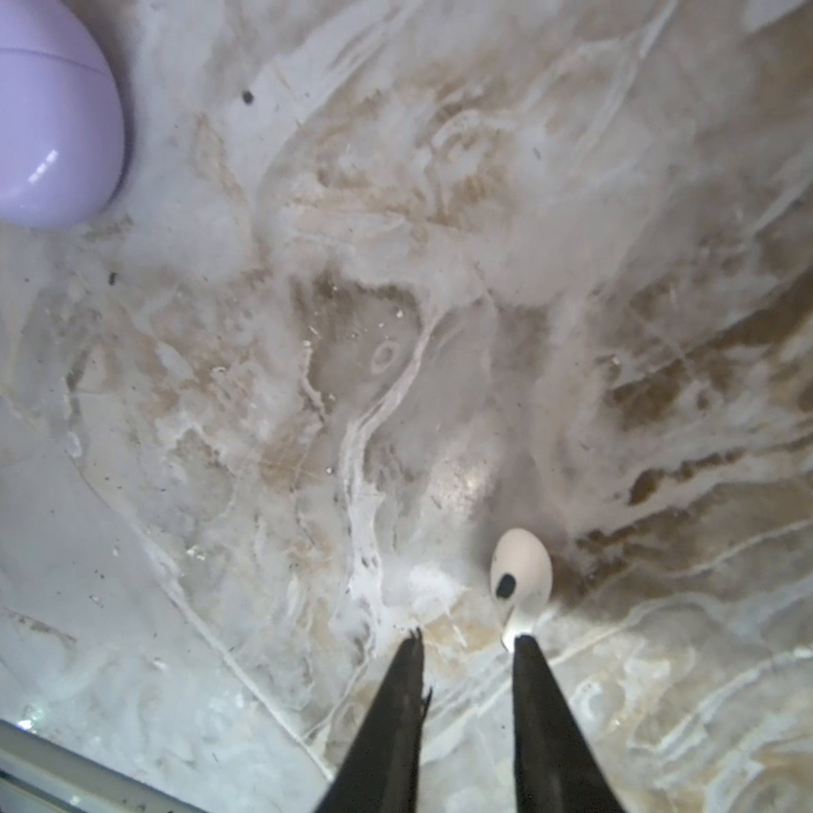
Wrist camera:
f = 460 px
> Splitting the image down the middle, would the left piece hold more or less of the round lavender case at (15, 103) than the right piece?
More
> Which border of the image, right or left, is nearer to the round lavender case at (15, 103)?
Left
